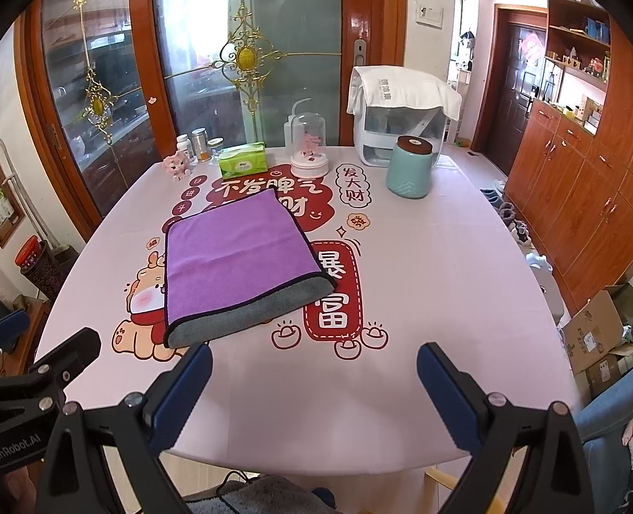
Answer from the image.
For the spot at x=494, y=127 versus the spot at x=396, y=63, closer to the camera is the spot at x=396, y=63.
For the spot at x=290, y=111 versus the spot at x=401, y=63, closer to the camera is the spot at x=401, y=63.
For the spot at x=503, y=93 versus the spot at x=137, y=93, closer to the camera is the spot at x=137, y=93.
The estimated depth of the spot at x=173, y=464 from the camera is 72 cm.
